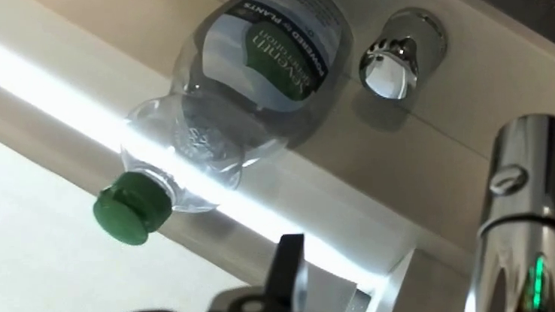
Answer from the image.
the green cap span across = 3 centimeters
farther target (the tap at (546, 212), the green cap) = the green cap
